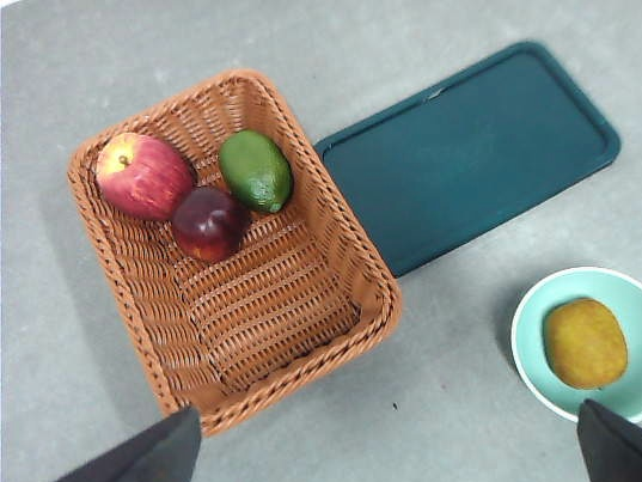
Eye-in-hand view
the brown wicker basket at <232, 334> breadth ... 0.196 m.
estimated 3D distance, the mint-green bowl at <641, 391> to the brown wicker basket at <232, 334> ... 0.333 m.
the mint-green bowl at <641, 391> distance from viewpoint ... 0.412 m.
the brown wicker basket at <232, 334> depth ... 0.470 m.
